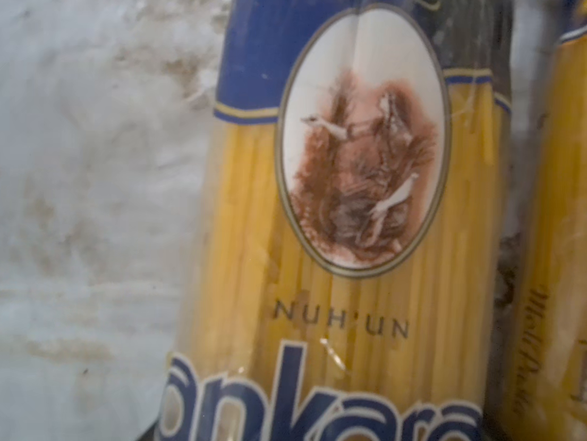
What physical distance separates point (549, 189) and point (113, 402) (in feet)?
0.432

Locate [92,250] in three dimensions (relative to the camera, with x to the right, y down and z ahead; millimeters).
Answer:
(-61, 9, 116)

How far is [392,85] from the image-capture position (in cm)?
6.9

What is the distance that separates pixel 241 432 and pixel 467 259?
0.165 ft

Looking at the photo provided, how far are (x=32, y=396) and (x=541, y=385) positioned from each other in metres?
0.138

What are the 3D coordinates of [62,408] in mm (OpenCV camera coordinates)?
(-67, 51, 111)

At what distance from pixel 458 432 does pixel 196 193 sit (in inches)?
3.57

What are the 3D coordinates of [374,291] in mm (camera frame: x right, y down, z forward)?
(15, 12, 64)

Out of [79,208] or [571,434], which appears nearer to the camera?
[571,434]

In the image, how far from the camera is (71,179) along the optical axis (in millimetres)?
121

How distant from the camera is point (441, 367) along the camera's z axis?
63 millimetres

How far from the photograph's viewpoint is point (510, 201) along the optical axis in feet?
0.331

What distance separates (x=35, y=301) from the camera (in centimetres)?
11.7

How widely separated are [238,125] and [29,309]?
93mm

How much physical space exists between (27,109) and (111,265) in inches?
2.29

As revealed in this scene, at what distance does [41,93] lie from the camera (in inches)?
5.02

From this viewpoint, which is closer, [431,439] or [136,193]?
[431,439]

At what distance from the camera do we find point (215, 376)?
64 millimetres

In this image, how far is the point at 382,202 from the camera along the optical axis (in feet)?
0.215

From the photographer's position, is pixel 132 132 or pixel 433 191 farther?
pixel 132 132

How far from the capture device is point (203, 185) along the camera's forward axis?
0.375 ft
